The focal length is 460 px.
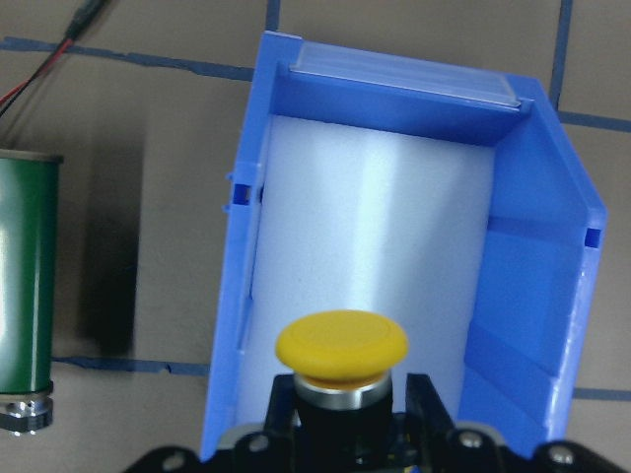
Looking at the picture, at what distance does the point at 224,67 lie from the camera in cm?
35.6

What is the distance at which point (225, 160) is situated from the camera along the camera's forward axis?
1.188 feet

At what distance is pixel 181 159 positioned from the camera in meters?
0.359

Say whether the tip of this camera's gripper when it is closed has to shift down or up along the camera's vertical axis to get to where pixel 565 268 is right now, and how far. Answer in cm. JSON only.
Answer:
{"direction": "up", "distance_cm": 3.9}

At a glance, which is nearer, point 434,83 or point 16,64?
point 434,83

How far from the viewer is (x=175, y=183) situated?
36.0cm

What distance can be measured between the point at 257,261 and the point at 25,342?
6.22 inches

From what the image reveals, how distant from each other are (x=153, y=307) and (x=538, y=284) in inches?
11.14

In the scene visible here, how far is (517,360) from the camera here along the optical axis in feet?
0.971

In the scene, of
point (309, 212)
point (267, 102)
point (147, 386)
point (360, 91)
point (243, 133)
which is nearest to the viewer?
point (243, 133)

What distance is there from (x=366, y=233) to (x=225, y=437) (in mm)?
241

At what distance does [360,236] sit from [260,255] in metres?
0.076

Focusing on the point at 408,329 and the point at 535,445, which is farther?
the point at 408,329

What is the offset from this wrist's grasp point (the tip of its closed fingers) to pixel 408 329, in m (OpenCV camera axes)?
(0.059, 0.015, 0.195)

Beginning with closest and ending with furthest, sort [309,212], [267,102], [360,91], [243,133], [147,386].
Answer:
1. [243,133]
2. [267,102]
3. [360,91]
4. [309,212]
5. [147,386]

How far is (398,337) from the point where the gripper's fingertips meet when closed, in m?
0.032

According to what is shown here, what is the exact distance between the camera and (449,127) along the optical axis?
1.090 feet

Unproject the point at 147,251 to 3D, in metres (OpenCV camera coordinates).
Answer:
(-0.135, 0.012, 0.363)

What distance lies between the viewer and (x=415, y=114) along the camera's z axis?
1.051 ft

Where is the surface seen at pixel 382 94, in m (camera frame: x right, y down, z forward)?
(0.043, -0.094, 0.303)

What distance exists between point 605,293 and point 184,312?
36.4 cm

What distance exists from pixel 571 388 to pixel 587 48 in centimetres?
28.5

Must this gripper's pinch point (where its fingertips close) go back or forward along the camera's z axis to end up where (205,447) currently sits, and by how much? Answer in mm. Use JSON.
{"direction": "forward", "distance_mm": 79}

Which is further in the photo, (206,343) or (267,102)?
(206,343)

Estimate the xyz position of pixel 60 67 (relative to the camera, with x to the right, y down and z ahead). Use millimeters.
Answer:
(-193, -127, 344)

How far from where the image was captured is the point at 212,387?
0.236m

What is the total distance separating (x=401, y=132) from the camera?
1.121 ft
